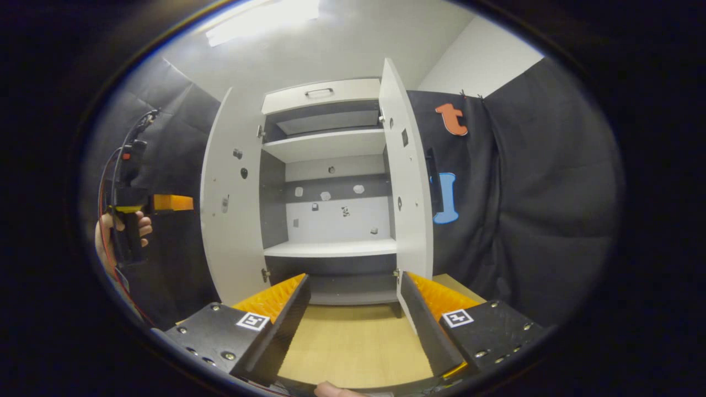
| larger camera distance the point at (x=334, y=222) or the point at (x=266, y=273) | The point at (x=334, y=222). |
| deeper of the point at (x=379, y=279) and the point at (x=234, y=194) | The point at (x=379, y=279). |
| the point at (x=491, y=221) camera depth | 34.3 inches. |
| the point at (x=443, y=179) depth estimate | 35.8 inches. |
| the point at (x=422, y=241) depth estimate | 11.5 inches. |
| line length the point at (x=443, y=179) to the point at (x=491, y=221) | 18.2 inches. |
